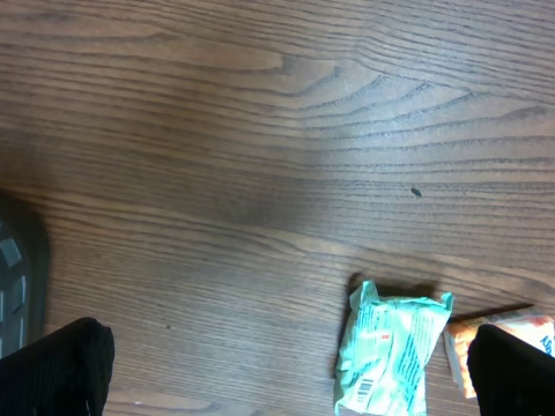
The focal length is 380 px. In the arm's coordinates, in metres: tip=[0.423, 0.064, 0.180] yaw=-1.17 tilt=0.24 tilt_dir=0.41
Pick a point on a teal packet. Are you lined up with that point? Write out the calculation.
Teal packet: at (394, 324)
Going straight down, the gripper lands at: (286, 202)
Gap right in the image ≈ 0.077 m
Gap up in the image ≈ -0.084 m
Image right, in the arm's axes = (cos(yaw), sin(yaw)) = (cos(-1.17), sin(-1.17)) = (0.390, -0.921)
Image up, in the arm's axes = (-sin(yaw), cos(yaw)) = (0.921, 0.390)
Move = gap right · image right + gap up · image up = 0.077 · (0.390, -0.921) + (-0.084) · (0.921, 0.390) = (-0.047, -0.104) m
Target = tip + move = (0.423, 0.064) + (-0.047, -0.104) = (0.376, -0.040) m
Length of the move = √((-0.047)² + (-0.104)²) = 0.114 m
Lined up (within 0.02 m)? 0.114 ≥ 0.02, so no
